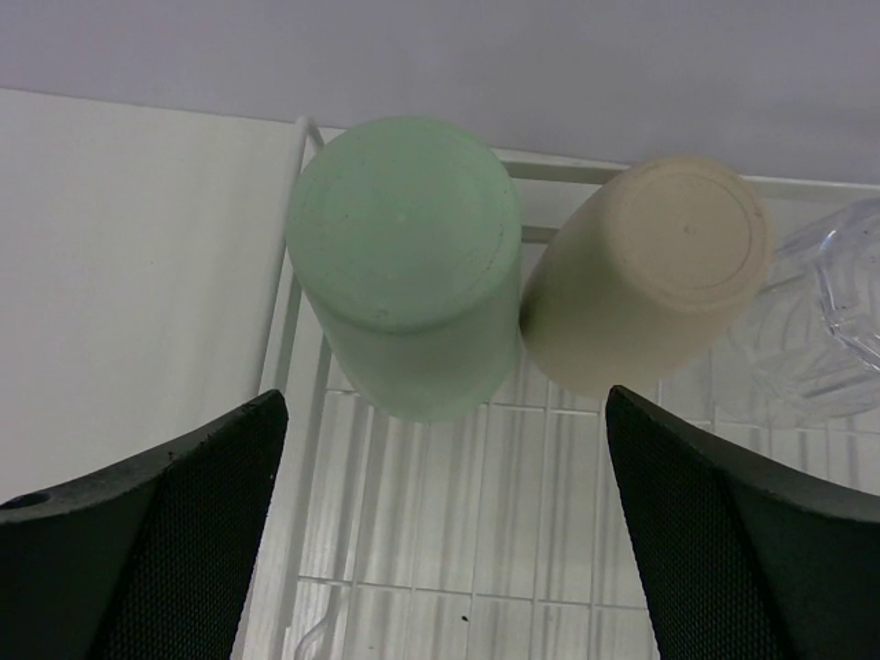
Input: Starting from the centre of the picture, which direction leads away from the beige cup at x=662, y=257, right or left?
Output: left
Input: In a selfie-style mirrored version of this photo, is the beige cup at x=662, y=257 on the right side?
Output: no
